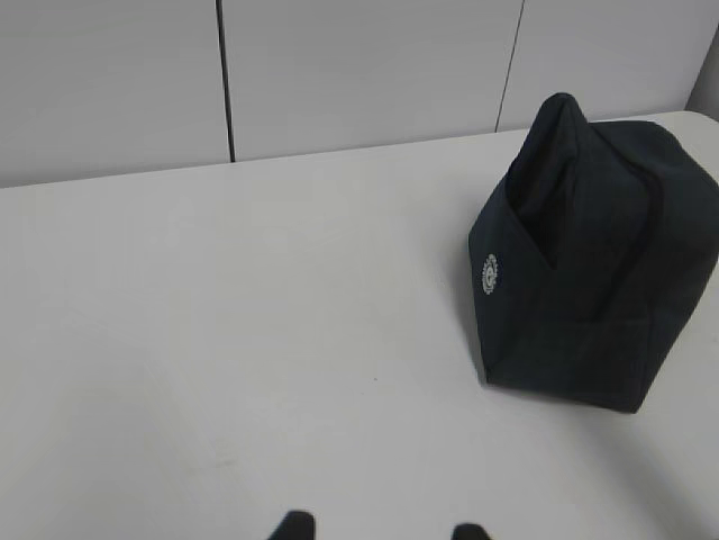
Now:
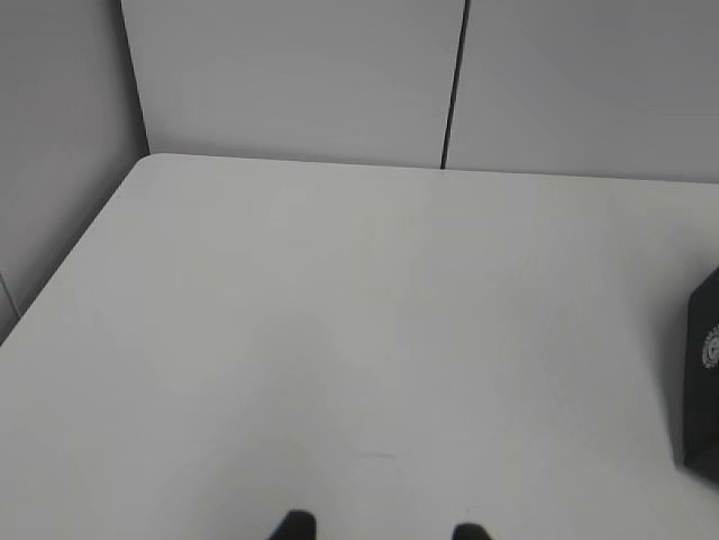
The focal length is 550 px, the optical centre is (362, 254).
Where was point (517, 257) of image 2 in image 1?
[326, 231]
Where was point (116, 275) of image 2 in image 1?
out of view
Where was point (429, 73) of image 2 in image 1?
[192, 68]
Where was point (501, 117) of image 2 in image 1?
[278, 100]
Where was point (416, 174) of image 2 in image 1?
[208, 174]
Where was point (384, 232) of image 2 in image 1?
[189, 240]
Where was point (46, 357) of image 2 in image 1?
out of view
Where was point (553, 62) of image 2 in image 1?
[310, 38]
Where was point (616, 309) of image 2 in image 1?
[422, 256]
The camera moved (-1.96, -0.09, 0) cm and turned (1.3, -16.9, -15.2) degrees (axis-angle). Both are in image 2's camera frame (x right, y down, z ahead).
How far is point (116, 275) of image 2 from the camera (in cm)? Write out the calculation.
Same point in image 1: out of view, so can't triangulate
Depth ≈ 47.9 cm
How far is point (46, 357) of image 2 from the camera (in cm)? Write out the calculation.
Same point in image 1: out of view, so can't triangulate
Depth ≈ 41.9 cm
